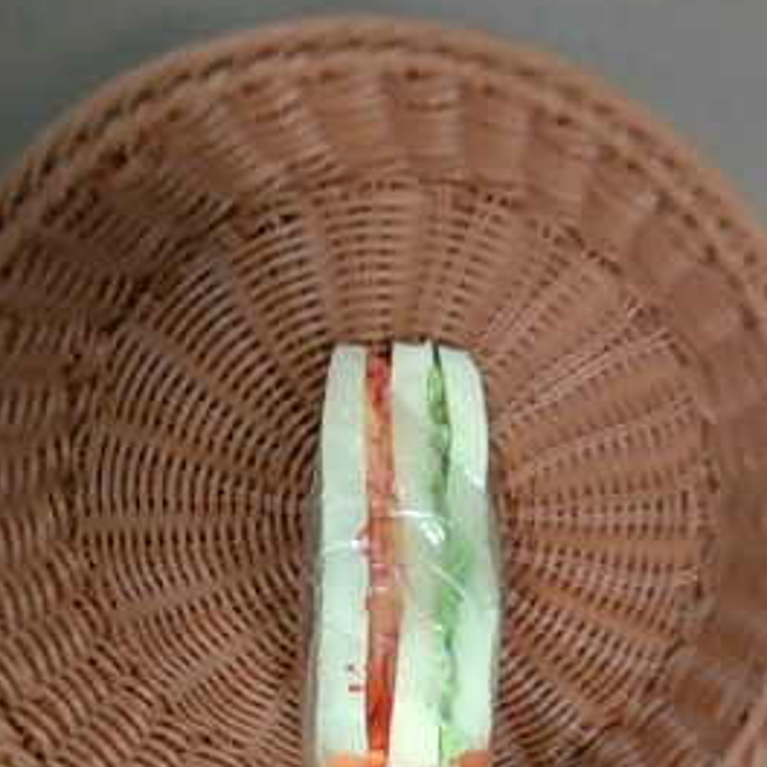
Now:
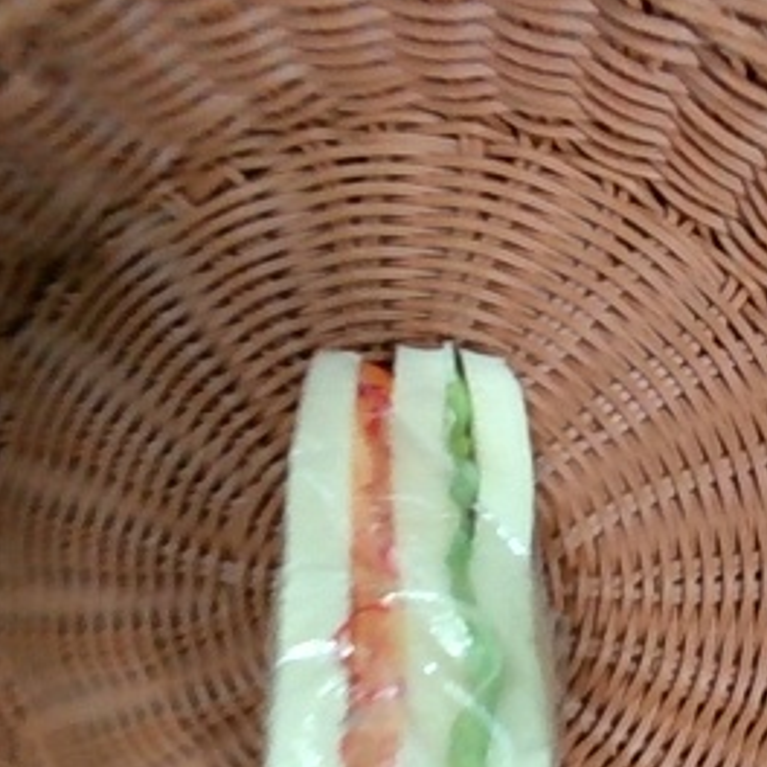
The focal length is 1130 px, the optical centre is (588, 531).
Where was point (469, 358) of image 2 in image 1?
[443, 352]
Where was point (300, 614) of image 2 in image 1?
[335, 522]
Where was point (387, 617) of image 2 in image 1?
[392, 525]
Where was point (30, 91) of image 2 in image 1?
[140, 167]
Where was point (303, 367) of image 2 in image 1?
[325, 356]
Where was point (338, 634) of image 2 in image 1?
[360, 535]
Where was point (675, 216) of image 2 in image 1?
[587, 252]
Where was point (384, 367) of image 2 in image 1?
[384, 357]
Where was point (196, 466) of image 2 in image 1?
[246, 425]
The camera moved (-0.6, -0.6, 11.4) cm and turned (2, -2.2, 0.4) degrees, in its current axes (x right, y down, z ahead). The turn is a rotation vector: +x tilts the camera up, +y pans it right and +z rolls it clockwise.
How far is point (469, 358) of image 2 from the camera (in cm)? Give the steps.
Same point in image 1: (443, 352)
Lens distortion: small
Corrected for the turn = (443, 352) rotated by (-2, 2.2, -0.4) degrees = (486, 394)
Shift in y = 394 − 358 = 36 px
Pixels from centre = 394 − 531 = -137 px
Depth = (focal length × move down − pixels from centre × move ahead) ÷ shift = (1130 × (-0.6) − (-137) × 11.4) ÷ 36 = (-678 − (-1561.8)) ÷ 36 = 883.8 ÷ 36 = 24.5 cm
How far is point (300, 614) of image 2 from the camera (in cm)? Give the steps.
Same point in image 1: (335, 522)
Lens distortion: small
Corrected for the turn = (335, 522) rotated by (-2, 2.2, -0.4) degrees = (380, 563)
Shift in x = 380 − 300 = 80 px
Pixels from centre = 380 − 588 = -208 px
Depth = (focal length × move right − pixels from centre × move ahead) ÷ shift = (1130 × (-0.6) − (-208) × 11.4) ÷ 80 = (-678 − (-2371.2)) ÷ 80 = 1693.2 ÷ 80 = 21.2 cm
